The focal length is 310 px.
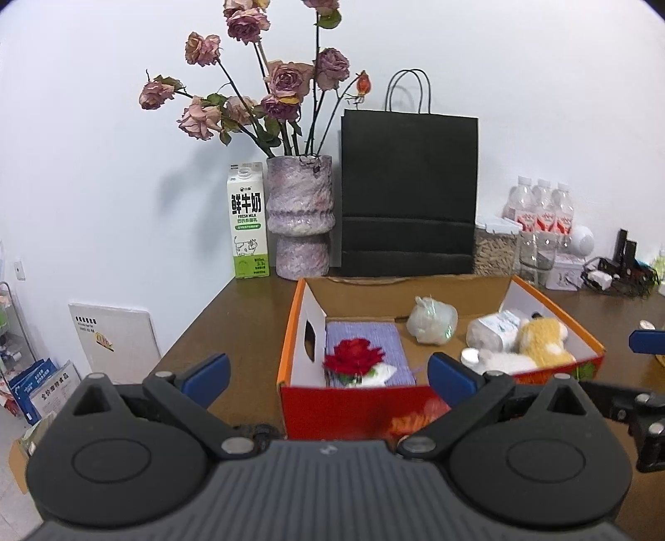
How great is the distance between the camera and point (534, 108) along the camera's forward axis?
534 millimetres

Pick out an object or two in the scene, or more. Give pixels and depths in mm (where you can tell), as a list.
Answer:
- milk carton (248,221): 599 mm
- open orange-and-red cardboard box (291,333): 291 mm
- pale green wrapped ball (432,323): 364 mm
- white packet (493,329): 339 mm
- red rose (353,358): 310 mm
- purple cloth (388,344)

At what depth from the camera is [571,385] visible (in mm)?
74

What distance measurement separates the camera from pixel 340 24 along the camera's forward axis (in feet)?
1.694

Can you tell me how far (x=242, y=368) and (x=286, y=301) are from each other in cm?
19.5

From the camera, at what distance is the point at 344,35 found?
1.730ft

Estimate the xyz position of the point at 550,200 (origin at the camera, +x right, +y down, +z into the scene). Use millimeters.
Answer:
(522, -183, 584)

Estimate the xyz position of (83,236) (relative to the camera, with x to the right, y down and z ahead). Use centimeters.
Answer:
(-78.5, -13.1, 75.5)

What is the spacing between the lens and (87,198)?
0.709 meters

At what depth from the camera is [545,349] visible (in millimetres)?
262

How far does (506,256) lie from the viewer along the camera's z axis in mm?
567

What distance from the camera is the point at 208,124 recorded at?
423 millimetres

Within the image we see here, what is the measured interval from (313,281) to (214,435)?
37.6 centimetres

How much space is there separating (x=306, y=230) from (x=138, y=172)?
516 mm

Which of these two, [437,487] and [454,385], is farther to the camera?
[454,385]

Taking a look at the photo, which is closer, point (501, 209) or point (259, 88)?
point (259, 88)

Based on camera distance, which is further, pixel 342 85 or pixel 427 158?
pixel 342 85

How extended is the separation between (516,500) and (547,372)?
0.813 feet
